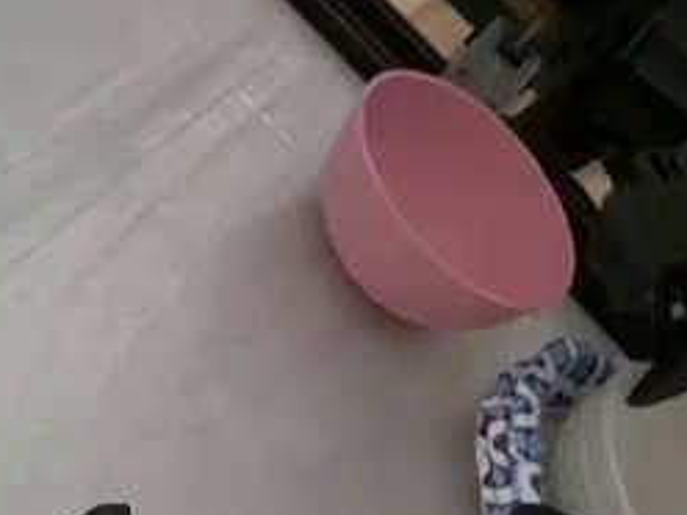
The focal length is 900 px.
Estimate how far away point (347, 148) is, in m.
0.448
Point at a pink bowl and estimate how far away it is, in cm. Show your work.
Position in the image: (452, 197)
Edge pixels: (346, 120), (536, 310)
Apparent span = √((536 - 346)² + (310 - 120)²) = 269 px
Physical span ≈ 14.1 cm
Depth = focal length × physical span / apparent span = 900 × 14.1 / 269 = 47.2 cm
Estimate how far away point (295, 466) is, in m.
0.411
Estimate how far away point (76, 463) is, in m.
0.349
